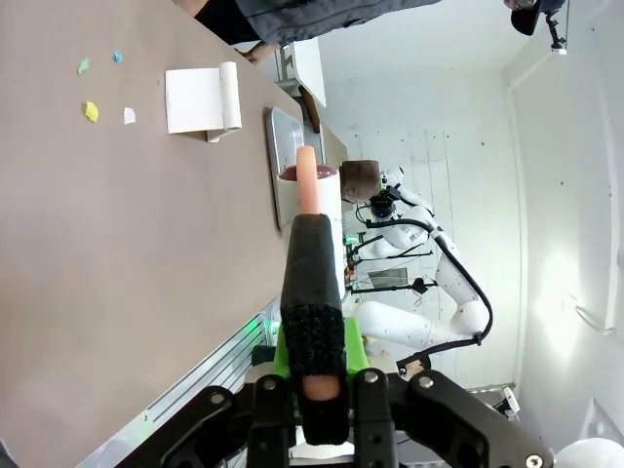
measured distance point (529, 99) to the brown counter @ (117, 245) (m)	3.7
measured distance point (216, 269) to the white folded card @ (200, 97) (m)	0.3
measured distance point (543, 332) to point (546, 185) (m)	1.6
